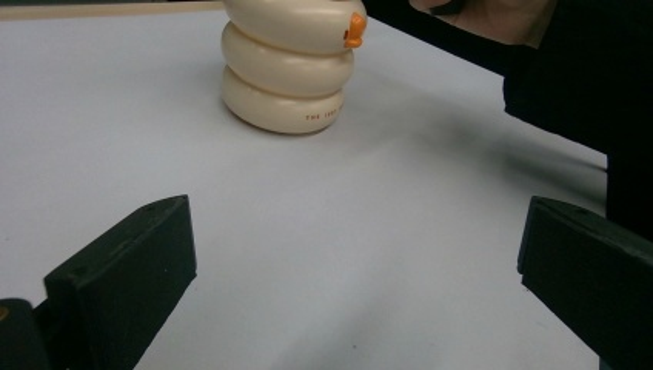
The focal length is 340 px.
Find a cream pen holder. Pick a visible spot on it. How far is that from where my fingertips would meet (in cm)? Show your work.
Where the fingertips would meet: at (355, 207), depth ≈ 11.4 cm
Cream pen holder: at (291, 39), depth ≈ 21.2 cm
Forward = object depth - fingertip depth = 21.2 - 11.4 = 9.8 cm
Right of the fingertips ≈ -3.2 cm
Down from the fingertips ≈ -10.0 cm
Distance = √(forward² + right² + down²) = √(9.8² + (-3.2)² + (-10.0)²) = 14.4 cm
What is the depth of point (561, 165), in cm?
34.4
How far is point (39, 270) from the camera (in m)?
0.147
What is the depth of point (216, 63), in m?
0.327
